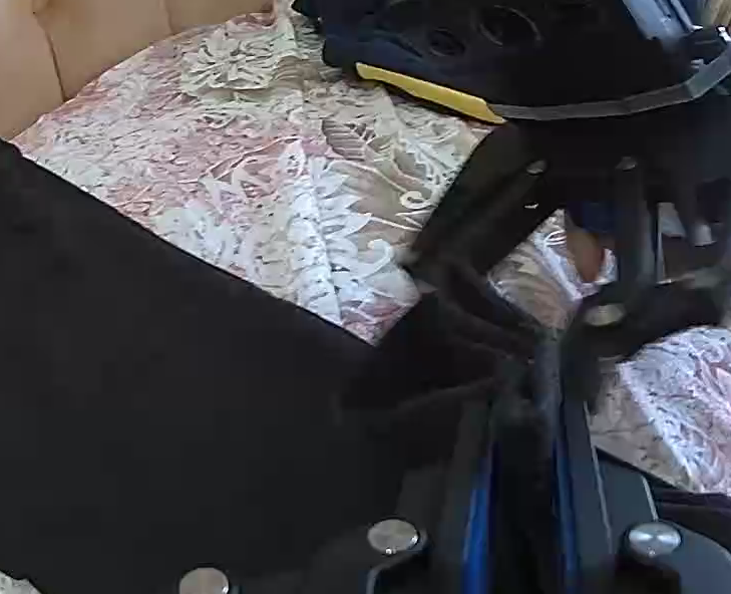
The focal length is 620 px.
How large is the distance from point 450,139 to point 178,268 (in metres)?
0.22

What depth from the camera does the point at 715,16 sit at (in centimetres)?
63.9

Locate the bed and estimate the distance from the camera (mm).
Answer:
[278,160], 394 mm

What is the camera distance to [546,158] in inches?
7.42

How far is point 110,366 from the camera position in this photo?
0.844 feet

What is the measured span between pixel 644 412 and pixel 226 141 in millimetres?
318

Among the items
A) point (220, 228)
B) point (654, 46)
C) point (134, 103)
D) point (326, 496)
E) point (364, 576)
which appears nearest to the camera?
point (364, 576)

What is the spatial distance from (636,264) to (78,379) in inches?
9.07

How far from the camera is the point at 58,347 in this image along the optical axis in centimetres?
26.3

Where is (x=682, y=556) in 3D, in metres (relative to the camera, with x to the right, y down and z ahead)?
(0.036, 0.032, 0.063)

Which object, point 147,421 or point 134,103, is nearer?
point 147,421

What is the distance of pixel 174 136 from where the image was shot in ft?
1.39

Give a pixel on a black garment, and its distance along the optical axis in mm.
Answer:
(118, 360), 259 mm

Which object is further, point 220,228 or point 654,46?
point 220,228

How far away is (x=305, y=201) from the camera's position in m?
0.36

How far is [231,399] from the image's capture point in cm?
24.8

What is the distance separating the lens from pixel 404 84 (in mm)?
457

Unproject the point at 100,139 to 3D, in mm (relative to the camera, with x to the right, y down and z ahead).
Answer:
(-209, -114, 434)

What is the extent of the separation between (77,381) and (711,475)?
0.29 meters
